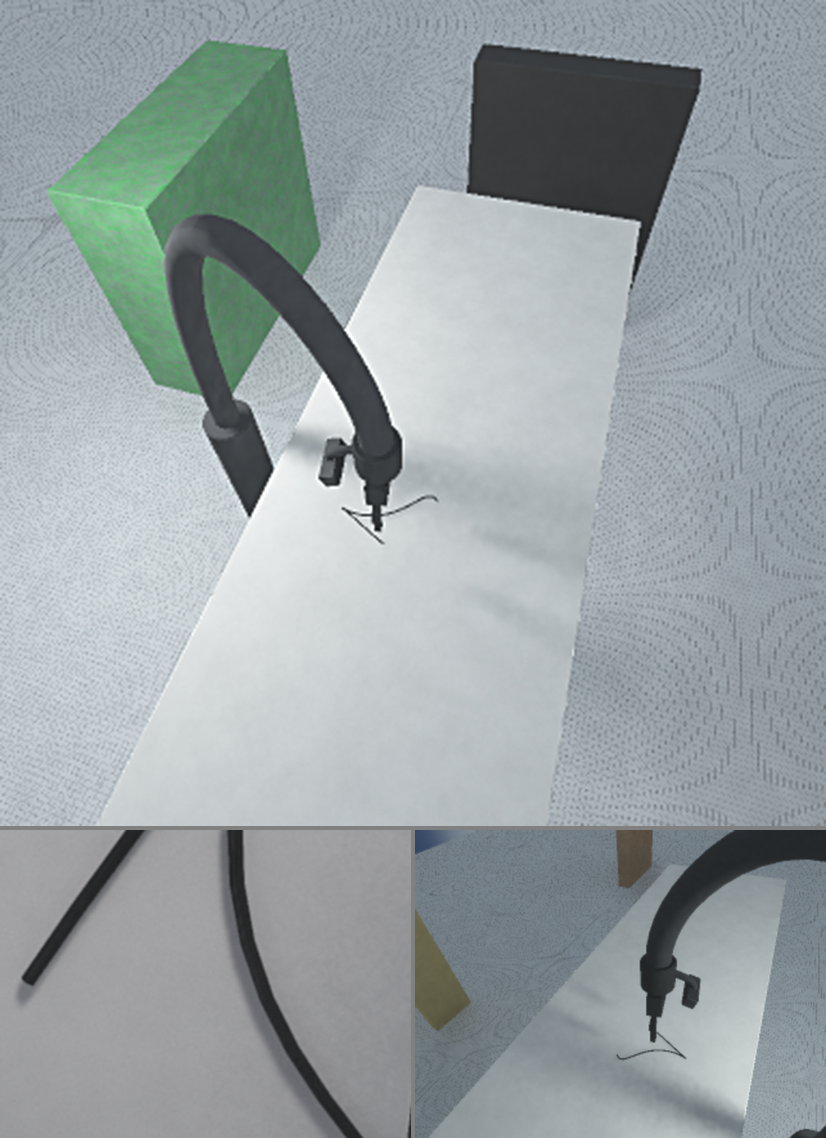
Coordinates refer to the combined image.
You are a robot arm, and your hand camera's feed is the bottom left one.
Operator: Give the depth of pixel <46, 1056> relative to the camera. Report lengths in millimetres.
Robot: 188 millimetres
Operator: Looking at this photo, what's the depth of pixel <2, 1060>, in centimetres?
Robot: 18.8 centimetres
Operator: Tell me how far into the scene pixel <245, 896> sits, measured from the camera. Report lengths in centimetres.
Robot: 17.5 centimetres
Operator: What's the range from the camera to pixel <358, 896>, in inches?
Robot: 7.1 inches
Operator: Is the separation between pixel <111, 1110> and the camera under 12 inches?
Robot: yes
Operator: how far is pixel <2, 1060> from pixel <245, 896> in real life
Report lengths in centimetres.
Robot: 6.9 centimetres
